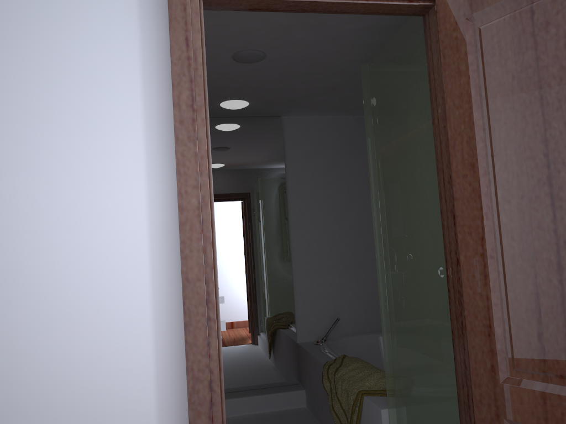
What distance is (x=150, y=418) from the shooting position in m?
1.22

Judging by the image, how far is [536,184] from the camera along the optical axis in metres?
1.19

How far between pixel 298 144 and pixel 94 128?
2945 millimetres

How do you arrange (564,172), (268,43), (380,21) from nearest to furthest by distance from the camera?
(564,172) → (380,21) → (268,43)

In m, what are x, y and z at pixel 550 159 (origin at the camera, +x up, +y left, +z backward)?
(0.13, -0.64, -1.16)

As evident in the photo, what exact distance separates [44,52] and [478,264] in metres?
1.26

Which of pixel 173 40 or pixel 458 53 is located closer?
pixel 173 40

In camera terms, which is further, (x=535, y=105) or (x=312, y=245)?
(x=312, y=245)

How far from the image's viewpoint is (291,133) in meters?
4.11

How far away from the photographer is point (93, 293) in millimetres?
1225

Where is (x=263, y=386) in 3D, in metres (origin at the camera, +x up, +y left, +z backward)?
(-1.38, 0.15, -3.86)

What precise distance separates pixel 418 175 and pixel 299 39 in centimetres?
115

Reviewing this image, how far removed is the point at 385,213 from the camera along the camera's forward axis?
2227mm

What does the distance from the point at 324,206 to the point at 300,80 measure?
1.21m

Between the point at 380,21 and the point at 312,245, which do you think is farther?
the point at 312,245

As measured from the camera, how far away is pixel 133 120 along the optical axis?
1.28m

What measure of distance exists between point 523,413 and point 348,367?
5.51ft

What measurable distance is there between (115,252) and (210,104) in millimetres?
2564

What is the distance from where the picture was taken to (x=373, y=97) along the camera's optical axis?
230cm

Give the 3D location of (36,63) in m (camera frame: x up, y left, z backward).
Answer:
(0.38, 0.63, -1.25)

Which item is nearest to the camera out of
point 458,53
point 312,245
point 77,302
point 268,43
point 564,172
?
point 564,172

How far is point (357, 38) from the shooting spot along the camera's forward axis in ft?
8.74

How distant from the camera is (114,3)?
51.1 inches
